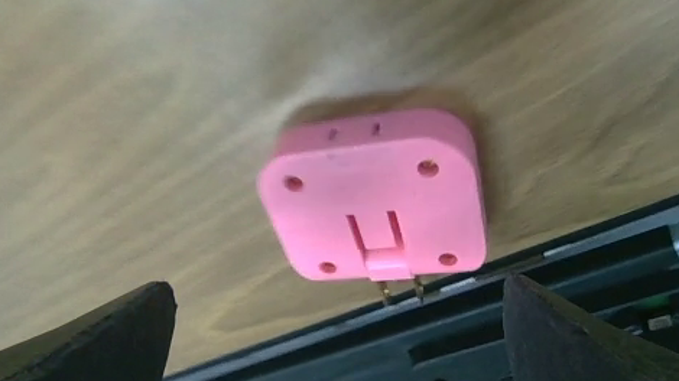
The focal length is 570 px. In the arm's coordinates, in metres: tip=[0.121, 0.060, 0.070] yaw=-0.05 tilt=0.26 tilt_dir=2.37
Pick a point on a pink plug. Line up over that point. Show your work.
Pink plug: pixel (372, 196)
Where the gripper would land: (360, 214)
Offset right in the image: about 0.004 m
Offset up in the image: about 0.007 m
Image right, in the arm's axes = (cos(yaw), sin(yaw)) = (cos(-0.05), sin(-0.05)) = (0.999, -0.050)
Image up, in the arm's axes = (-sin(yaw), cos(yaw)) = (0.050, 0.999)
Move = offset right * image right + offset up * image up = 0.004 * (0.999, -0.050) + 0.007 * (0.050, 0.999) = (0.004, 0.007) m
New position = tip + move = (0.121, 0.060) + (0.004, 0.007) = (0.125, 0.067) m
Length of the move = sqrt(0.004^2 + 0.007^2) = 0.008 m
Lined up to begin with (within 0.02 m)? 0.008 < 0.02, so yes
